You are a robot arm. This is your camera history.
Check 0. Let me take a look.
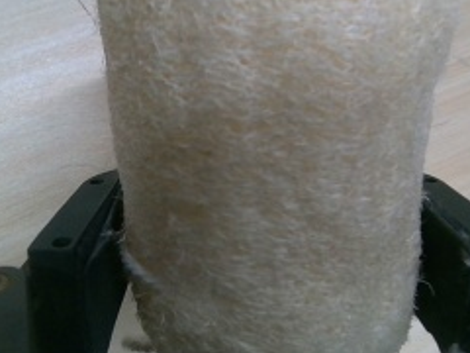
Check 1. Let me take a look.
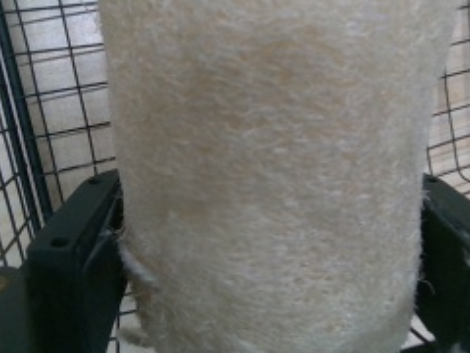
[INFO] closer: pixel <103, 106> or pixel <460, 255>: pixel <460, 255>
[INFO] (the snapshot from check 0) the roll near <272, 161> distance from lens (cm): 5.0
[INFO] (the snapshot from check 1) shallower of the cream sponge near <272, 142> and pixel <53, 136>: cream sponge near <272, 142>
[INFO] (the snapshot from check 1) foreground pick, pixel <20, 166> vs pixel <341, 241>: pixel <341, 241>
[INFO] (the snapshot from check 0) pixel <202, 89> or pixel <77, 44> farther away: pixel <77, 44>
